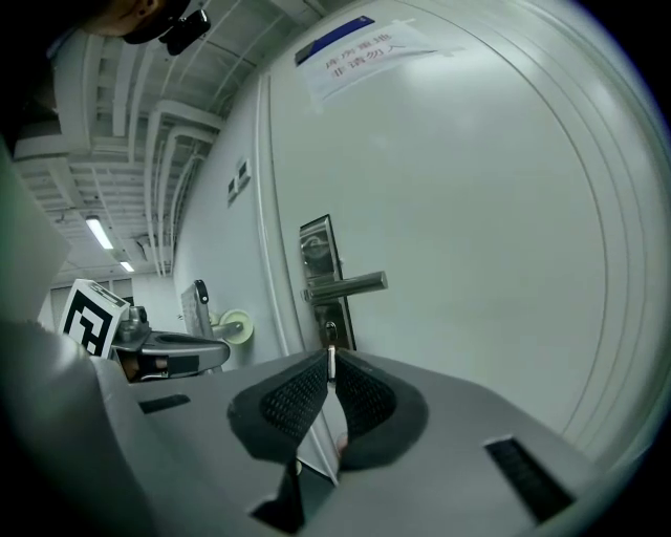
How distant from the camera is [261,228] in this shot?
1.321 feet

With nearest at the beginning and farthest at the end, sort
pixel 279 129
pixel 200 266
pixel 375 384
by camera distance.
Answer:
1. pixel 375 384
2. pixel 279 129
3. pixel 200 266

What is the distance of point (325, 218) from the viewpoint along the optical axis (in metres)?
0.27

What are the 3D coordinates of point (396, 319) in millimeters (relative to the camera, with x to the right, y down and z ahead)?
(90, 73, 220)

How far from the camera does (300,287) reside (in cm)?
32.1

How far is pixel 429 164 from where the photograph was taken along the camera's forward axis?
177 millimetres

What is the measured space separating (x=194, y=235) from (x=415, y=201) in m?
1.56

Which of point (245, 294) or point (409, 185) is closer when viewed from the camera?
point (409, 185)

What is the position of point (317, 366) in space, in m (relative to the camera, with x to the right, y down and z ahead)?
(-0.012, 0.060, 0.089)

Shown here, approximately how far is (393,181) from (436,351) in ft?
0.83

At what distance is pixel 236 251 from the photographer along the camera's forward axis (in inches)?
21.88

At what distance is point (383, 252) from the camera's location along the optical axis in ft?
0.74

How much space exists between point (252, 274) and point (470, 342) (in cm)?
56.7

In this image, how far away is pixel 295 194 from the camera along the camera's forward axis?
0.31 m

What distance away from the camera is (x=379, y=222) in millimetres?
225

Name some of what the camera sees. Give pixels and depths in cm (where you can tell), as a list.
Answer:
- keyhole [330,331]: 27.5 cm
- key [330,361]

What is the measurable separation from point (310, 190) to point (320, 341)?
300 millimetres

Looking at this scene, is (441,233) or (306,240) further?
(306,240)
